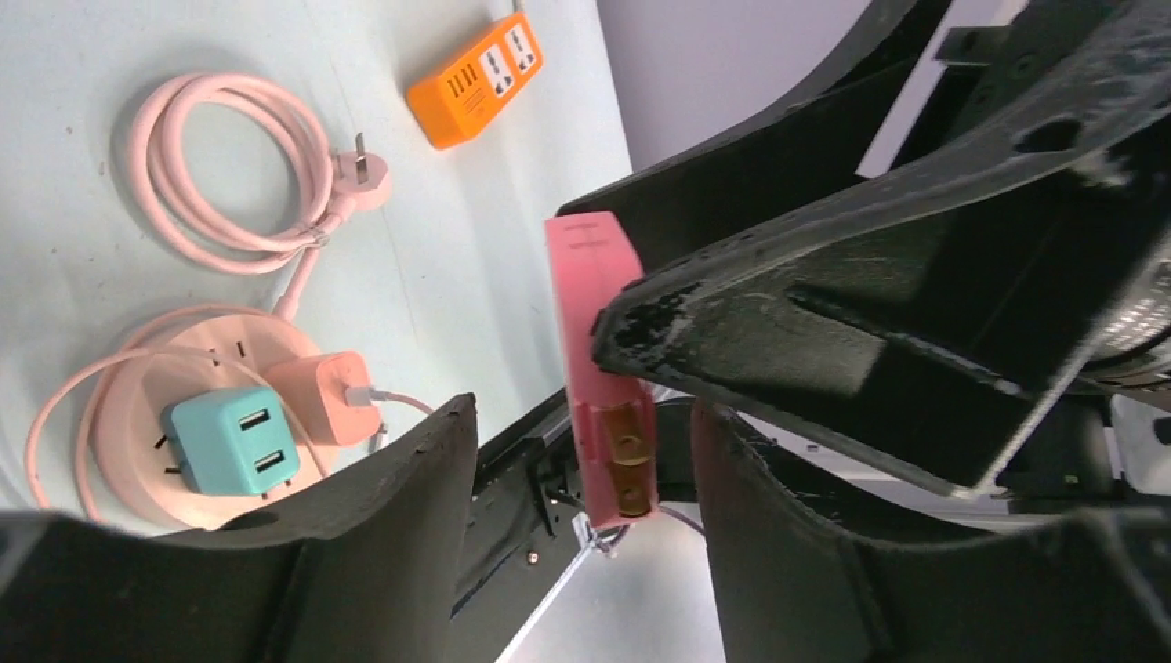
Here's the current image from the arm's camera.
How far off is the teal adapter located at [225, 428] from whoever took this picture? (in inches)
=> That's 9 in.
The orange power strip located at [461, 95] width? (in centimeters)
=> 5 cm or so.
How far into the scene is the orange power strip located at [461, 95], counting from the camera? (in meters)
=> Roughly 0.43 m.
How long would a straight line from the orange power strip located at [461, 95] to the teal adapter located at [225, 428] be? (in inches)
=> It comes to 12 in.
